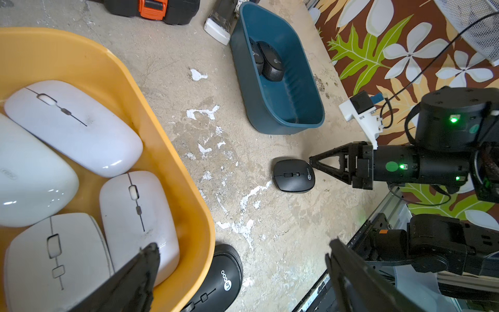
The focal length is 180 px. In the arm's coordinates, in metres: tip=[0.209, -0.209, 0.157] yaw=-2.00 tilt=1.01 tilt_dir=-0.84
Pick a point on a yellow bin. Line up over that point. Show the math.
Yellow bin: at (40, 53)
Where the gripper would land: (190, 244)
Gap right in the picture ~ -0.156 m
Gap up in the picture ~ 0.145 m
Picture right, in the arm's axes = (cos(yaw), sin(yaw)) = (cos(-2.00), sin(-2.00)) = (-0.416, -0.909)
Picture up, in the arm's axes = (-sin(yaw), cos(yaw)) = (0.909, -0.416)
Move = gap right * picture right + gap up * picture up = -0.156 * (-0.416, -0.909) + 0.145 * (0.909, -0.416) = (0.197, 0.081) m
Goal = tip + move = (0.209, -0.209) + (0.197, 0.081) = (0.406, -0.128) m
Distance to move = sqrt(0.197**2 + 0.081**2) = 0.213 m
Lined up before moving (within 0.02 m)? 0.213 >= 0.02, so no
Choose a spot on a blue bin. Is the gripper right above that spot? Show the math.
Blue bin: at (284, 108)
Where the gripper would land: (190, 244)
Gap right in the picture ~ 0.185 m
Gap up in the picture ~ 0.253 m
Picture right, in the arm's axes = (cos(yaw), sin(yaw)) = (cos(-2.00), sin(-2.00)) = (-0.416, -0.909)
Picture up, in the arm's axes = (-sin(yaw), cos(yaw)) = (0.909, -0.416)
Move = gap right * picture right + gap up * picture up = 0.185 * (-0.416, -0.909) + 0.253 * (0.909, -0.416) = (0.153, -0.273) m
Goal = tip + move = (0.209, -0.209) + (0.153, -0.273) = (0.362, -0.482) m
Distance to move = sqrt(0.153**2 + (-0.273)**2) = 0.313 m
Lined up (within 0.02 m)? 0.313 >= 0.02, so no
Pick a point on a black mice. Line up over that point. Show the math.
Black mice: at (293, 171)
Where the gripper would land: (190, 244)
Gap right in the picture ~ 0.172 m
Gap up in the picture ~ 0.106 m
Picture right, in the arm's axes = (cos(yaw), sin(yaw)) = (cos(-2.00), sin(-2.00)) = (-0.416, -0.909)
Picture up, in the arm's axes = (-sin(yaw), cos(yaw)) = (0.909, -0.416)
Move = gap right * picture right + gap up * picture up = 0.172 * (-0.416, -0.909) + 0.106 * (0.909, -0.416) = (0.025, -0.200) m
Goal = tip + move = (0.209, -0.209) + (0.025, -0.200) = (0.234, -0.409) m
Distance to move = sqrt(0.025**2 + (-0.200)**2) = 0.202 m
Lined up before moving (within 0.02 m)? 0.202 >= 0.02, so no
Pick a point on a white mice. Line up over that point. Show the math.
White mice: at (49, 107)
Where the gripper would land: (190, 244)
Gap right in the picture ~ -0.142 m
Gap up in the picture ~ 0.108 m
Picture right, in the arm's axes = (cos(yaw), sin(yaw)) = (cos(-2.00), sin(-2.00)) = (-0.416, -0.909)
Picture up, in the arm's axes = (-sin(yaw), cos(yaw)) = (0.909, -0.416)
Move = gap right * picture right + gap up * picture up = -0.142 * (-0.416, -0.909) + 0.108 * (0.909, -0.416) = (0.157, 0.084) m
Goal = tip + move = (0.209, -0.209) + (0.157, 0.084) = (0.366, -0.125) m
Distance to move = sqrt(0.157**2 + 0.084**2) = 0.178 m
Lined up before moving (within 0.02 m)? 0.178 >= 0.02, so no
